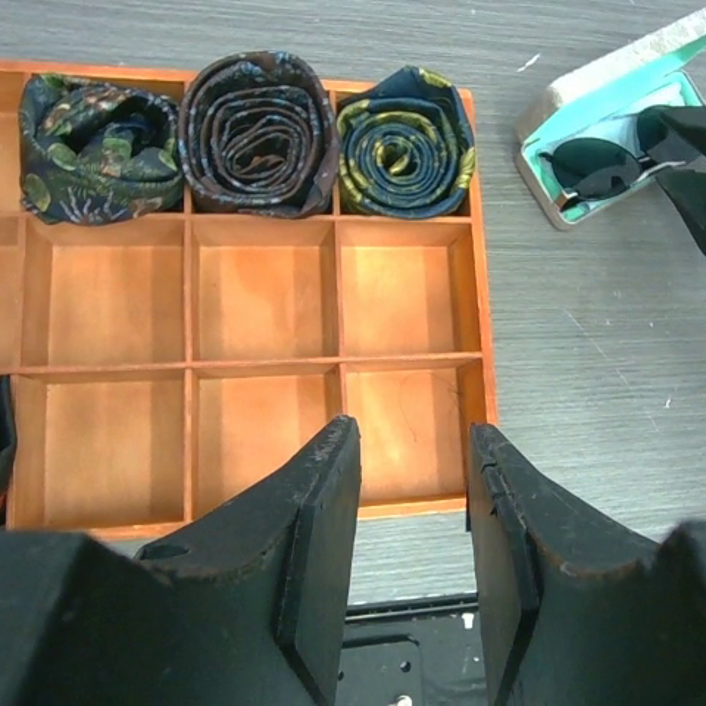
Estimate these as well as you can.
From the wrist camera, does the cloth at (99, 172) show up left or right of the gripper? Answer in JSON. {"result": "left"}
Approach-axis distance from fingertips to the cloth at (99, 172), please. Answer in centimeters. Answer in JSON. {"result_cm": 18.7}
